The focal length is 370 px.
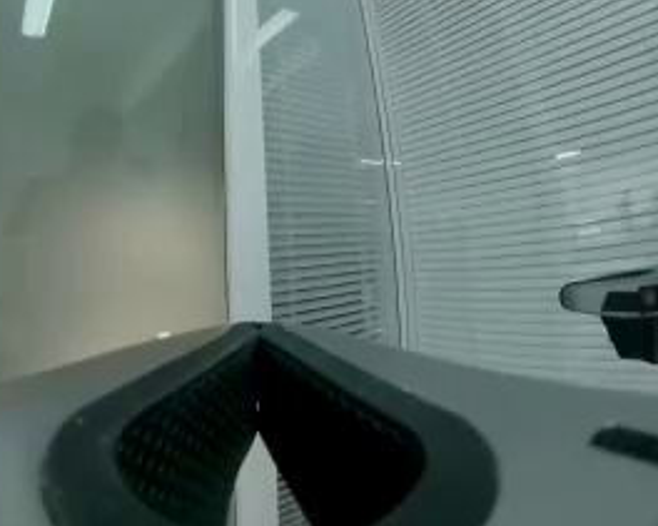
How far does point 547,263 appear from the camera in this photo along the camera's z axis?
0.795 metres

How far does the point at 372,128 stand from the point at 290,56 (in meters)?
0.308

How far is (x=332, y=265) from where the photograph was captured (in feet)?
2.926

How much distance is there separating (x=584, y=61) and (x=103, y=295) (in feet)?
3.327

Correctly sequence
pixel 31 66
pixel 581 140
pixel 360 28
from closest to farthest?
1. pixel 31 66
2. pixel 581 140
3. pixel 360 28

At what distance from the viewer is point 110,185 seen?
561mm

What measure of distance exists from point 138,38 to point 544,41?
2.832 ft

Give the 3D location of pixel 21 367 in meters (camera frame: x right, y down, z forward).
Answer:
(-0.450, 0.196, 0.482)

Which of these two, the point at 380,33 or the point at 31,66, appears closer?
the point at 31,66

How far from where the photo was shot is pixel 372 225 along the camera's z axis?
98.1cm

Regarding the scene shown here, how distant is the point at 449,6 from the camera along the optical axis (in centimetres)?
79.7

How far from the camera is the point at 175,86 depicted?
24.70 inches

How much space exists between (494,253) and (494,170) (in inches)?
7.19

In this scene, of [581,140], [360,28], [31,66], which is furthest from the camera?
[360,28]

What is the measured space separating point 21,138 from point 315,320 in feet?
2.227

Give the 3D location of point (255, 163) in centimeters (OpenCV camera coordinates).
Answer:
(-14.0, -19.0, 70.5)

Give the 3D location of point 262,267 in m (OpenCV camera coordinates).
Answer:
(-0.123, 0.012, 0.721)

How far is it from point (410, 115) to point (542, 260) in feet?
1.535

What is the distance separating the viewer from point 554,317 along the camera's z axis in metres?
0.801

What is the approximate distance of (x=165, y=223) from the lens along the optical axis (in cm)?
63.3

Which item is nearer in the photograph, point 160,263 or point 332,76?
point 160,263

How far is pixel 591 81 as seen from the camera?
657mm

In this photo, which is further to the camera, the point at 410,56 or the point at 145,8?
the point at 410,56
